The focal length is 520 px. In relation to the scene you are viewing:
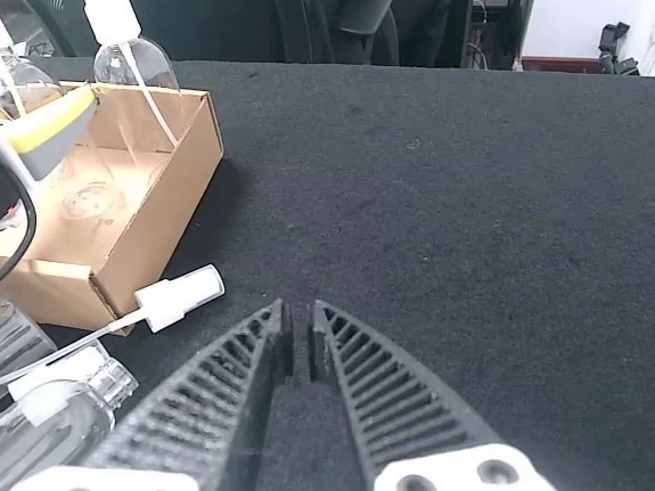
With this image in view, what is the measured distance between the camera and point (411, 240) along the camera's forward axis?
289 millimetres

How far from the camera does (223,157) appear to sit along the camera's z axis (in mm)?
347

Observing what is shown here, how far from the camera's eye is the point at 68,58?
45.5 centimetres

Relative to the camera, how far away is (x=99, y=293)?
0.240m

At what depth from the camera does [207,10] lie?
1.911 ft

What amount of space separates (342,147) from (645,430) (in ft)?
0.744

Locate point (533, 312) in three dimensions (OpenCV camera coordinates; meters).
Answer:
(0.100, 0.033, 0.255)

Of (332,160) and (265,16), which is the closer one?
(332,160)

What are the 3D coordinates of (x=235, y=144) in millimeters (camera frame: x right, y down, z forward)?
(-63, -70, 355)

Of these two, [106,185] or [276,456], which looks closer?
[276,456]

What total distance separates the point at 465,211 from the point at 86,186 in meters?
0.240

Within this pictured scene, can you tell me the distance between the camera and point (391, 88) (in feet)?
1.269

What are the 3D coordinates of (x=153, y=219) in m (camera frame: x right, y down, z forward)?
(-0.091, -0.014, 0.272)

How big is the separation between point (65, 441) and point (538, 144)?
31.0 centimetres

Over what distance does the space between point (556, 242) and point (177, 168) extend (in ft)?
0.695

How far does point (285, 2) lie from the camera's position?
1.874 ft

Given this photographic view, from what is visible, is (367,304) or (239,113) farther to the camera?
(239,113)

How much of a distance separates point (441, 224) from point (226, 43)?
1.421 ft

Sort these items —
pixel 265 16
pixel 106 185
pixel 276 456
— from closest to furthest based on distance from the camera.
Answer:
pixel 276 456 → pixel 106 185 → pixel 265 16

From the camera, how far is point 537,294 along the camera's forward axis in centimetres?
26.1

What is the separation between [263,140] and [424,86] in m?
0.129

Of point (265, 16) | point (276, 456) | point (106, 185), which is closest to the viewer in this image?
point (276, 456)

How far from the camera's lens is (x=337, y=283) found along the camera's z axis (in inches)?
10.78
